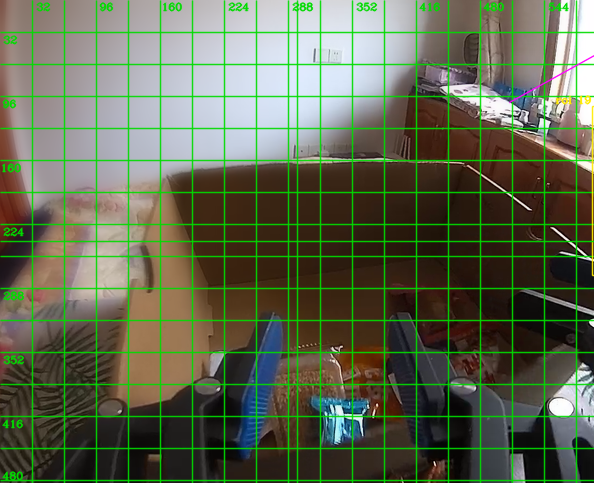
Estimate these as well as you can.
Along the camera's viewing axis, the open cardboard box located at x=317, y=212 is 0.316 m out.
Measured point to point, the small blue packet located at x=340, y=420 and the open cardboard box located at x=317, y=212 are 0.192 m apart.
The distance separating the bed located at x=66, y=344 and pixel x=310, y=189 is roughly 0.281 m.
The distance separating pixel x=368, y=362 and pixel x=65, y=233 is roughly 0.921 m.
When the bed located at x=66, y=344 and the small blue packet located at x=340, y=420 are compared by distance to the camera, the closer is the small blue packet.
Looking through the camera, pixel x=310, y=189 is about 0.302 m away.
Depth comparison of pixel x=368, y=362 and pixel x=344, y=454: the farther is pixel x=368, y=362.
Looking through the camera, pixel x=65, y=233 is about 0.798 m away.
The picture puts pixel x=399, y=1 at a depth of 1.592 m.
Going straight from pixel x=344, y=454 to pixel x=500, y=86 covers 2.051 m.
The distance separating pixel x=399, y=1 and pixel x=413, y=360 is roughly 2.188 m.
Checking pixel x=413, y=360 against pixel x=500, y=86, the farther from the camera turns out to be pixel x=500, y=86.
